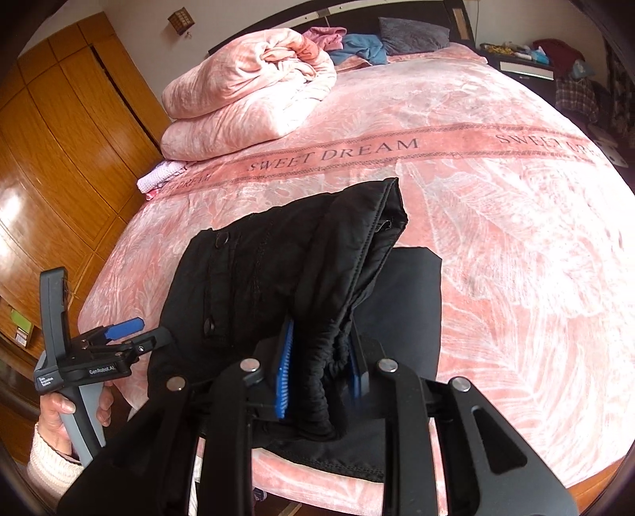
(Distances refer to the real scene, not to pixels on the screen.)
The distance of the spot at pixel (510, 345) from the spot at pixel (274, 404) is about 8.8 in.
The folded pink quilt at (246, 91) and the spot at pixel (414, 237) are 25.4 in apart.
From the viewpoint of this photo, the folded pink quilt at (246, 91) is 22.6 in away.
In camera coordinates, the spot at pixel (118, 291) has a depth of 20.3 in.
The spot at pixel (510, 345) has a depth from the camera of 6.6 in.
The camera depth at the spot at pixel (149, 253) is 21.4 in.
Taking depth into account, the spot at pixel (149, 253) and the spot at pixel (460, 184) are 28.2 in apart.
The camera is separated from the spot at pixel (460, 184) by 12.0 in.
